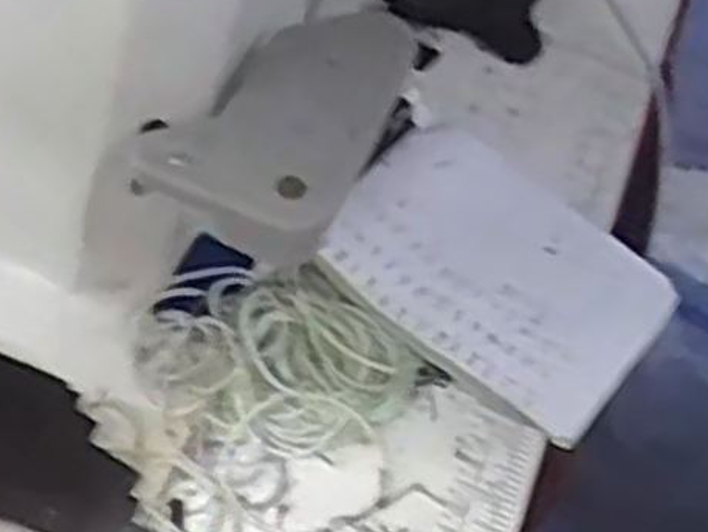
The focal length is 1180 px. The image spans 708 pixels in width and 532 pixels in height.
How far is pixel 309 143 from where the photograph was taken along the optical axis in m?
0.395

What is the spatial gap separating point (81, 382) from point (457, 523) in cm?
14.2

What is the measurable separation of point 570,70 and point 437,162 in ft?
0.364

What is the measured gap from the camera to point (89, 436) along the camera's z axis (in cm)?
41.1

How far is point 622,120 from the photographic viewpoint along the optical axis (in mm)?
568

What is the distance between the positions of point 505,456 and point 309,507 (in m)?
0.077

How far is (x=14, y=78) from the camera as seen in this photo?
389 mm

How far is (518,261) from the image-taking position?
0.496 meters

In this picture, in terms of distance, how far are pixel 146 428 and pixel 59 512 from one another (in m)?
0.049

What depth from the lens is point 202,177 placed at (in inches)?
14.85

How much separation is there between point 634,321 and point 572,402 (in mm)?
51

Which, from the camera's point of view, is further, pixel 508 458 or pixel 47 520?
pixel 508 458

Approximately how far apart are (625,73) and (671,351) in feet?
0.713

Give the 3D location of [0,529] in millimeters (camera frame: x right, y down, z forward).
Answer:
(-117, 88, 382)

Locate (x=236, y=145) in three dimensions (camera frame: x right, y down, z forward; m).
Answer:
(-0.039, -0.040, 0.387)

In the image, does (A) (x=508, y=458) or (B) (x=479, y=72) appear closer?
(A) (x=508, y=458)

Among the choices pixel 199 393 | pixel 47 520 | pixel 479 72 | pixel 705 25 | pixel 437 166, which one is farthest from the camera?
pixel 705 25

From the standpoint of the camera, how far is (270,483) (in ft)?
1.391

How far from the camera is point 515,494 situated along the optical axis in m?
0.438

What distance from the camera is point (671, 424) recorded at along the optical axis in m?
0.753

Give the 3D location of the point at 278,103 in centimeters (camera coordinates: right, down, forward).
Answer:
(-2.6, -5.5, 40.0)

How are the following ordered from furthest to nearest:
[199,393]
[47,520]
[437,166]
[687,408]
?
[687,408] → [437,166] → [199,393] → [47,520]
